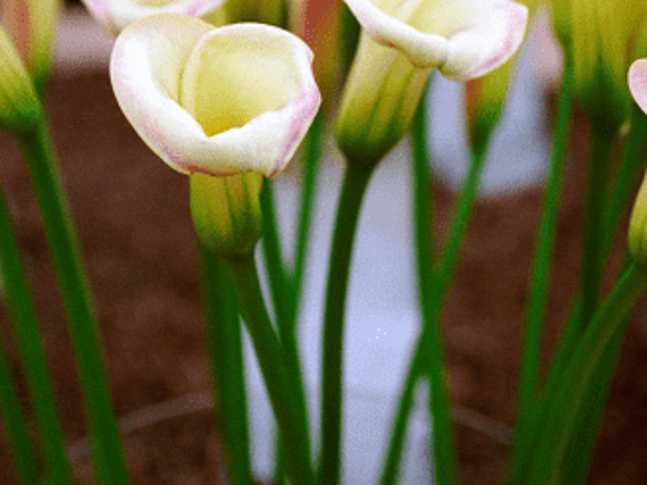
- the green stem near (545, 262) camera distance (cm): 57
